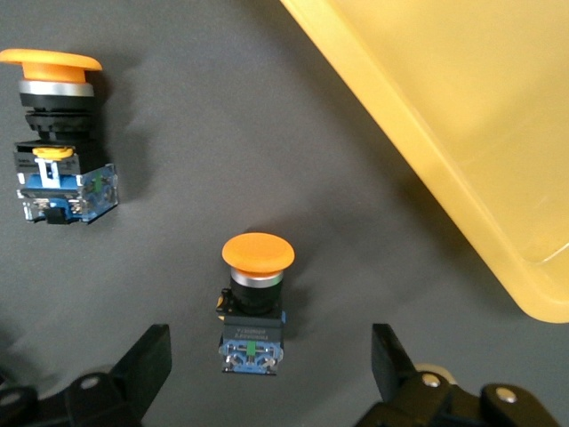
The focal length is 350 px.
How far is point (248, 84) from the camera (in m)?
0.18
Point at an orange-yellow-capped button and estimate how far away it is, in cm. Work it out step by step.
Location: (258, 253)
Endpoints: (222, 254), (293, 254)
Span in pixels = 293 - 222 = 71 px
True span ≈ 3.8 cm
Distance = focal length * true span / span in pixels = 350 * 3.8 / 71 = 18.7 cm
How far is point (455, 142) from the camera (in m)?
0.19
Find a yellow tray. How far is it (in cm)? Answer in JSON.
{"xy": [463, 80], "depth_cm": 18.1}
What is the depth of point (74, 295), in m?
0.21
